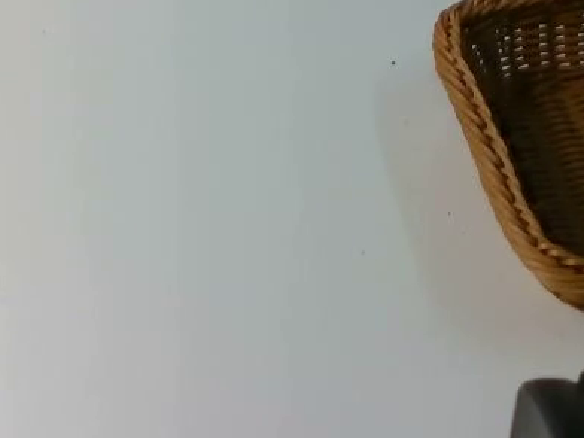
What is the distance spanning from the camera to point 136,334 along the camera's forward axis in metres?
0.461

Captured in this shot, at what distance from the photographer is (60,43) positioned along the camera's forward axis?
615 mm

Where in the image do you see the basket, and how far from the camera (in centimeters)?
[486, 142], 44.9 centimeters

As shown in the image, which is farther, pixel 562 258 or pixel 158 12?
pixel 158 12

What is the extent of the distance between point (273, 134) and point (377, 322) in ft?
0.472

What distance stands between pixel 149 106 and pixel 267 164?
0.094 metres

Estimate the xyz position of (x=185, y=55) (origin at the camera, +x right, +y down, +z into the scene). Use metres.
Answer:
(-0.070, -0.108, 0.598)

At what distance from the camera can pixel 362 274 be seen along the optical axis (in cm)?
47.5

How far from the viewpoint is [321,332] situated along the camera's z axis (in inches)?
17.92

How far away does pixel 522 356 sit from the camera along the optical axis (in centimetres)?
43.9

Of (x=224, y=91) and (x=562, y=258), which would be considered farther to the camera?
(x=224, y=91)

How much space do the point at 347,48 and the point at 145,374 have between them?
25.8cm

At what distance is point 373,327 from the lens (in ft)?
1.491

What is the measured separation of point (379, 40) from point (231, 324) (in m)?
0.229

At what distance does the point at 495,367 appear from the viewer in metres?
0.437

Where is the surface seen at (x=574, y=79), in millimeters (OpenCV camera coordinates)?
(161, -80, 532)

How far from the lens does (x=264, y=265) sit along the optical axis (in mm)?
482
